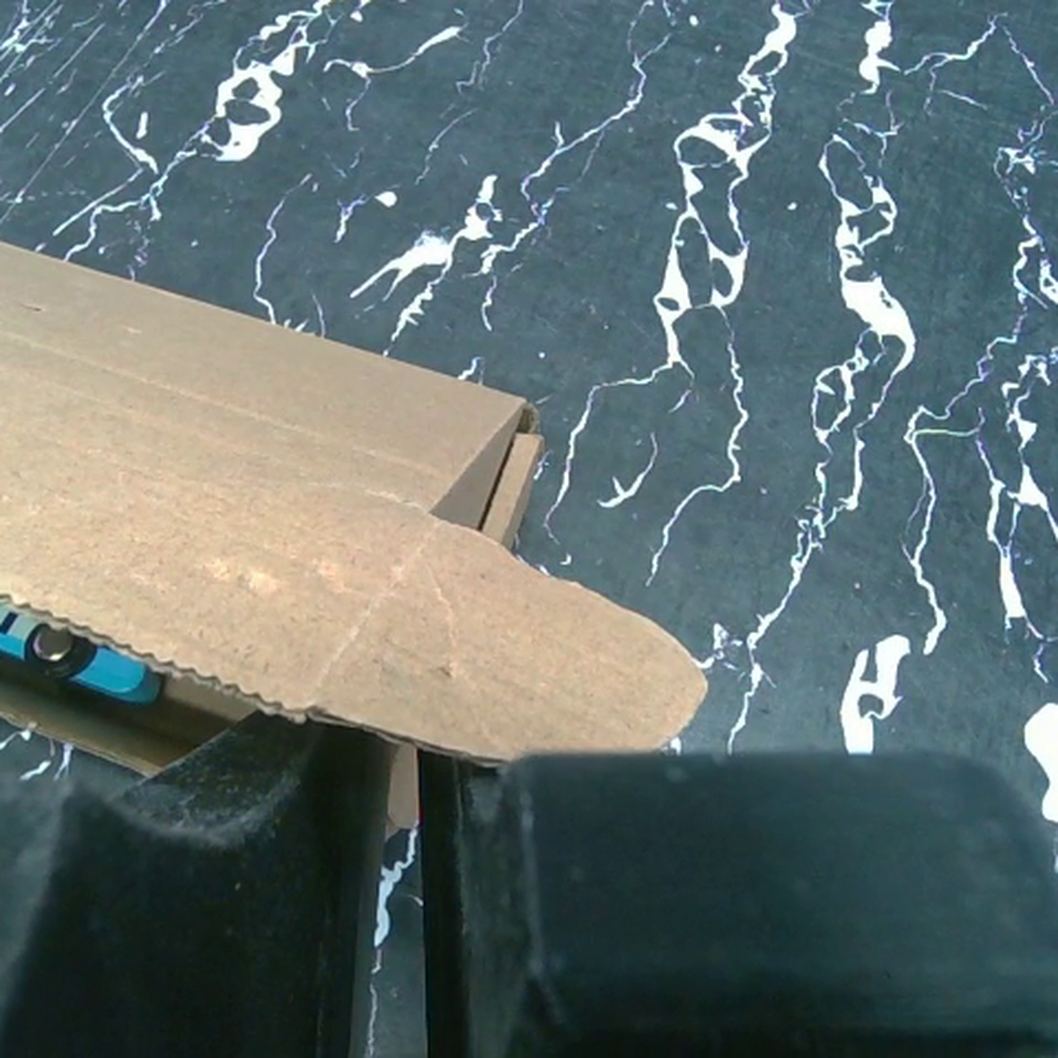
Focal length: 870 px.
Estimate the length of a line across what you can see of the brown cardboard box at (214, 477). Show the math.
True size ≈ 10.9 cm
Edge pixels: (129, 763), (261, 322)
Size in pixels = √((261 − 129)² + (763 − 322)²) = 460 px
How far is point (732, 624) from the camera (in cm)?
23.3
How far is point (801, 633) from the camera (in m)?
0.232
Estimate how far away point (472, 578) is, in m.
0.102
